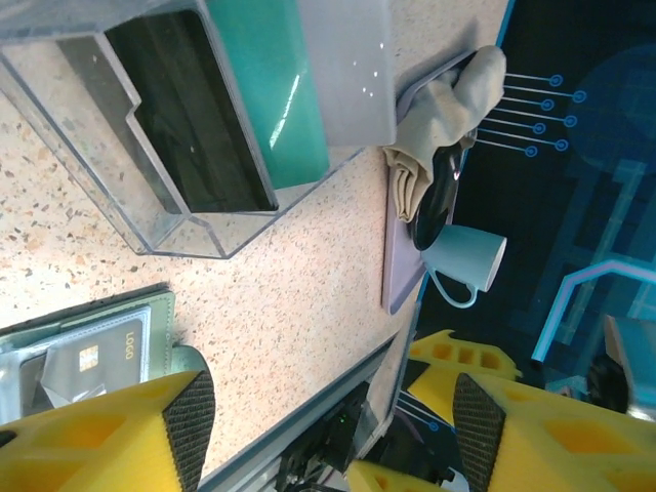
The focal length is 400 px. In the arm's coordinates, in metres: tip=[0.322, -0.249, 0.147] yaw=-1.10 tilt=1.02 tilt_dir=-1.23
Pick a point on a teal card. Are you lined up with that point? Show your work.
Teal card: at (269, 93)
Where the gripper would land if lowered vertically: (41, 232)
Offset right in the picture ≈ 0.077 m
Offset up in the picture ≈ 0.044 m
Picture right, in the arm's axes = (cos(yaw), sin(yaw)) = (cos(-1.10), sin(-1.10)) = (0.454, -0.891)
Picture up, in the arm's axes = (-sin(yaw), cos(yaw)) = (0.891, 0.454)
Move = offset right × picture right + offset up × picture up = 0.077 × (0.454, -0.891) + 0.044 × (0.891, 0.454) = (0.074, -0.049) m
New position = tip + move = (0.322, -0.249) + (0.074, -0.049) = (0.396, -0.298) m
Distance to move = √(0.074² + (-0.049)²) = 0.089 m
Lined up (within 0.02 m)? 0.089 ≥ 0.02, so no
